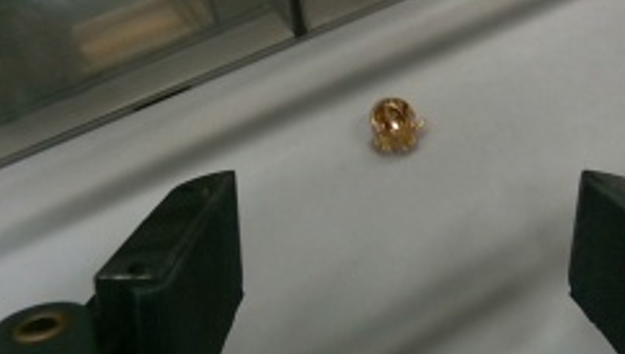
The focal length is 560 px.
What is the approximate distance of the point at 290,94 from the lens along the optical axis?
0.154 m

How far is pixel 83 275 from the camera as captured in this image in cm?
13.2

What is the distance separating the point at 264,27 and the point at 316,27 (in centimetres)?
1.6

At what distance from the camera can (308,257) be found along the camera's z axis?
12.6cm

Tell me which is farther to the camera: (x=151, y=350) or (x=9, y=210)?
(x=9, y=210)

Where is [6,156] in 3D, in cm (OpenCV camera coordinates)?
(-8.1, -0.6, 15.6)

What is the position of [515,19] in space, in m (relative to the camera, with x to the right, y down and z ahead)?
(0.060, -0.046, 0.158)

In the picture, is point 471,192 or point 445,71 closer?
point 471,192

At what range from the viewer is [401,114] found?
136 millimetres

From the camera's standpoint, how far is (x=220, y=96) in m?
0.157

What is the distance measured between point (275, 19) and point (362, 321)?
0.320 ft

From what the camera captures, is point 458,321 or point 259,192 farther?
point 259,192

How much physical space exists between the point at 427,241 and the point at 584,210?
0.045m

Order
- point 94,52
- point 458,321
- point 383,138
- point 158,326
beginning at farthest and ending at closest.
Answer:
1. point 94,52
2. point 383,138
3. point 458,321
4. point 158,326

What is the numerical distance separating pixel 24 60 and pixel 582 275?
5.62 inches

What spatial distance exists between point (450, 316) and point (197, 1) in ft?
0.358

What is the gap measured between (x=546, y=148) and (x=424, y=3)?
6.1 cm

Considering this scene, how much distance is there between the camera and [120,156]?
0.492ft

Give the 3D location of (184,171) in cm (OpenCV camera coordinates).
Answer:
(-3.2, -0.1, 14.4)

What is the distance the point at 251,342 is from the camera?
0.118 metres

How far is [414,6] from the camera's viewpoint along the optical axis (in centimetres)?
16.7

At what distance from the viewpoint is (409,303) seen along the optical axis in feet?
0.383

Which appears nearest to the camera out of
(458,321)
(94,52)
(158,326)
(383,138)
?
(158,326)
